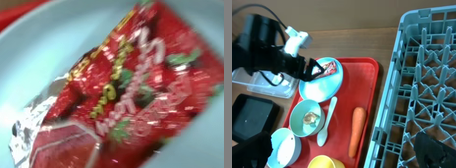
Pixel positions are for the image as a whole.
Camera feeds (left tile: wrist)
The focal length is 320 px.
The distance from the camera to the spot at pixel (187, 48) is 14 centimetres.
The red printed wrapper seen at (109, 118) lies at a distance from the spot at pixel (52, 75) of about 3 centimetres.
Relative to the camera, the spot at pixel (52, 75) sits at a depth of 15 centimetres.
